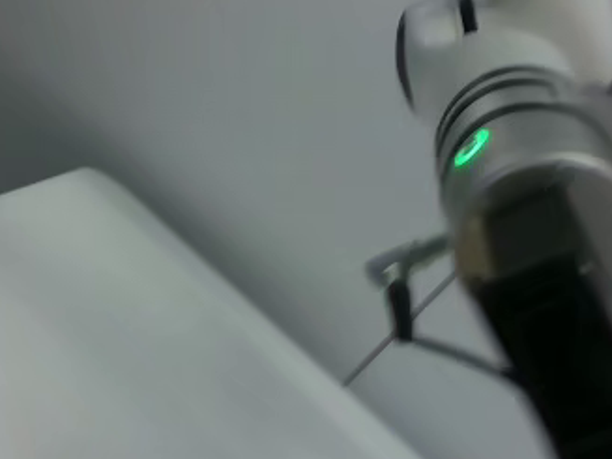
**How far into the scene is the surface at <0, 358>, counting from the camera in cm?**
44.0

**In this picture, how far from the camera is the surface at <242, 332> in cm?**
67.2

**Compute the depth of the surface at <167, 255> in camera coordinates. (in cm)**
68.7

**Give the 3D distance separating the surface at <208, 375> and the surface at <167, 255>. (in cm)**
12.7

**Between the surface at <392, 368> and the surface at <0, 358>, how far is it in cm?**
35.9

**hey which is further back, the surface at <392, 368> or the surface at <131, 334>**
surface at <392, 368>

